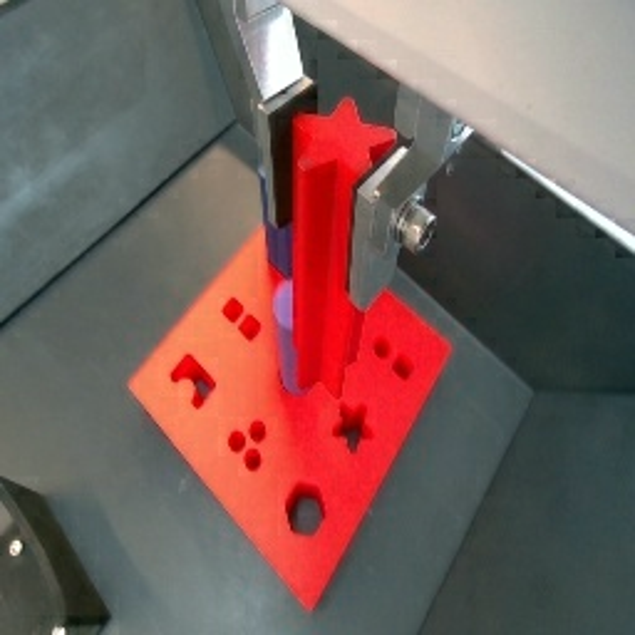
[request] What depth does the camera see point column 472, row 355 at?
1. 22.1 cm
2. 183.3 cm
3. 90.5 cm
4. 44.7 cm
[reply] 4
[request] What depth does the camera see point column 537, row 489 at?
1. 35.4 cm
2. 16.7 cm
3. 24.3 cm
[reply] 1
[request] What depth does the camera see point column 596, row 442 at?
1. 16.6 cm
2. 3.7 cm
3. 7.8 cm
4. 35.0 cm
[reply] 4
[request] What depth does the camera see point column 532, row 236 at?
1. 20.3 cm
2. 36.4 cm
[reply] 2
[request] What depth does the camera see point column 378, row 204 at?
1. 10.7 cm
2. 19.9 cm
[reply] 1
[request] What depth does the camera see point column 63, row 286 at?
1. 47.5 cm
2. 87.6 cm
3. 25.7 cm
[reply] 1
